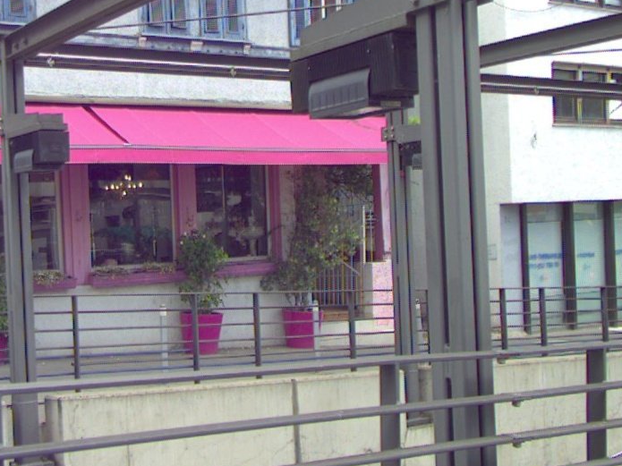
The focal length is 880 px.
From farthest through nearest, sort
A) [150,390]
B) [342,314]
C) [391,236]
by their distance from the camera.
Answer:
[391,236] → [150,390] → [342,314]

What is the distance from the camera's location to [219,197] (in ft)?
54.9

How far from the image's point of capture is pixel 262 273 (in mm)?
14754

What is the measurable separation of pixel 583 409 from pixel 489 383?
119 centimetres

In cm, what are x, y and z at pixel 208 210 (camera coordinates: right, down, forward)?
(-191, -40, 1636)

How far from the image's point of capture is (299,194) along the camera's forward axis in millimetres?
14441

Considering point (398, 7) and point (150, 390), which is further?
point (150, 390)

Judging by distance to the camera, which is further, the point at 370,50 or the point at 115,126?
the point at 115,126

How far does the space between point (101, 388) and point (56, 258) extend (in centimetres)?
344

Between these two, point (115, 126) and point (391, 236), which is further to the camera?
point (391, 236)

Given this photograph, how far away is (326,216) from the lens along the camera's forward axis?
14942mm

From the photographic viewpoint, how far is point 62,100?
12.2 metres

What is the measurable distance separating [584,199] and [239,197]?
7.47 m

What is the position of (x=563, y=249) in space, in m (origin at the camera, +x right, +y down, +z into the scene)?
(5.12, 0.32, 20.18)

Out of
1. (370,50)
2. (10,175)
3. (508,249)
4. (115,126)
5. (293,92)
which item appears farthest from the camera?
(508,249)

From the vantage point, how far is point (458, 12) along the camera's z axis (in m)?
2.40

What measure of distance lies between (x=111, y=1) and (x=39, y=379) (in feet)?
23.0

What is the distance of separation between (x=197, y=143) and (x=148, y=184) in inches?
216

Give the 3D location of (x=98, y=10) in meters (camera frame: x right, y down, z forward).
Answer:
(-0.92, -0.94, 3.77)

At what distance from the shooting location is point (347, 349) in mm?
6523

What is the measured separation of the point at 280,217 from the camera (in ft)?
49.6

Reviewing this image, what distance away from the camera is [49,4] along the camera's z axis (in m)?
4.05

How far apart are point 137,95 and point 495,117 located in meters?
8.31
